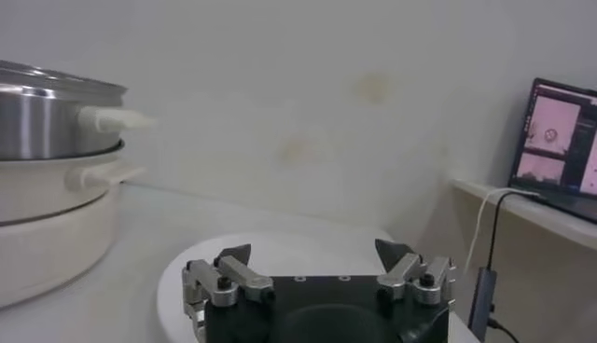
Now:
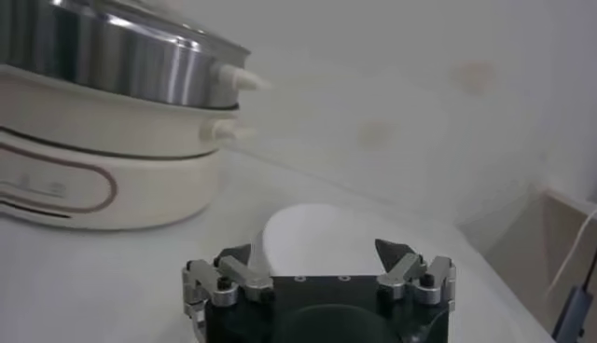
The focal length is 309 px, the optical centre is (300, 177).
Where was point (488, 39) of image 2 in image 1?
[378, 52]
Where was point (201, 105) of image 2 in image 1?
[69, 154]
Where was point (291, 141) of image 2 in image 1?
[208, 169]
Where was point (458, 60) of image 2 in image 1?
[355, 73]
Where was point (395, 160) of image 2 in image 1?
[314, 174]
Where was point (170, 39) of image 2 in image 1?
[10, 90]
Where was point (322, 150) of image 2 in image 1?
[241, 174]
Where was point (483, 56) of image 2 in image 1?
[377, 67]
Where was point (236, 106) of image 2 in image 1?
[119, 146]
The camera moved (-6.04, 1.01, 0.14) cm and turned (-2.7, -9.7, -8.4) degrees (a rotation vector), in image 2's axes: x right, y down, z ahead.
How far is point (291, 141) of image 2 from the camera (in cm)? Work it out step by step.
Same point in image 1: (208, 169)
Lens distortion: small
With the camera's turn undone = (208, 169) rotated by (2.7, 9.7, 8.4) degrees = (265, 146)
Disparity in x = 265 − 291 = -26 px
Pixels from centre = 265 − 300 = -35 px
Depth = (focal length × move right − pixels from centre × move ahead) ÷ disparity = (309 × (-6.04) − (-35) × 0.14) ÷ (-26) = (-1866.36 − (-4.9)) ÷ (-26) = -1861.46 ÷ (-26) = 71.6 cm
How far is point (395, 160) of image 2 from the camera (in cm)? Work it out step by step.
Same point in image 1: (314, 174)
Lens distortion: small
With the camera's turn undone = (314, 174) rotated by (2.7, 9.7, 8.4) degrees = (369, 165)
Disparity in x = 369 − 395 = -26 px
Pixels from centre = 369 − 300 = 69 px
Depth = (focal length × move right − pixels from centre × move ahead) ÷ disparity = (309 × (-6.04) − 69 × 0.14) ÷ (-26) = (-1866.36 − 9.66) ÷ (-26) = -1876.02 ÷ (-26) = 72.2 cm
